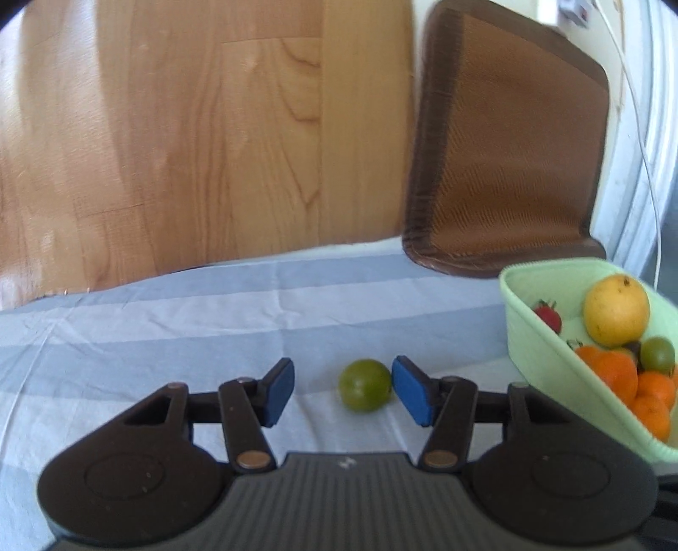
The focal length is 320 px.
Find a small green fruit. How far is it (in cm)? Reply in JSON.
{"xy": [365, 385], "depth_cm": 15.0}
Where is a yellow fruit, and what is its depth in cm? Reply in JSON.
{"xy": [617, 310], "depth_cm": 16.8}
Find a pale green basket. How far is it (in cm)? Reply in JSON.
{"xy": [533, 339], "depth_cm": 15.5}
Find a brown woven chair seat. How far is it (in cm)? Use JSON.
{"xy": [508, 148], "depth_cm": 30.8}
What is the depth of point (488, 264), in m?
0.31
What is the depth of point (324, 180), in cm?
29.5
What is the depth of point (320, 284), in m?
0.28
